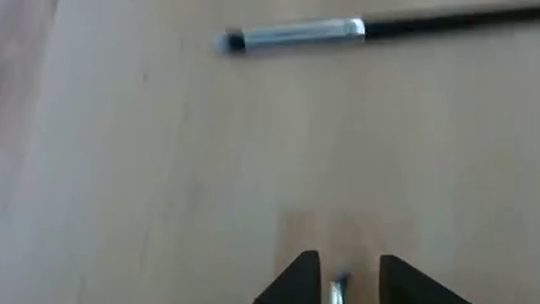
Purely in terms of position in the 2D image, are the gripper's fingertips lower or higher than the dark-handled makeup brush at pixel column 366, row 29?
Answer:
lower
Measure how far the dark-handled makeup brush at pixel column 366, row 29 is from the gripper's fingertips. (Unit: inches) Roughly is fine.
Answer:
3 inches
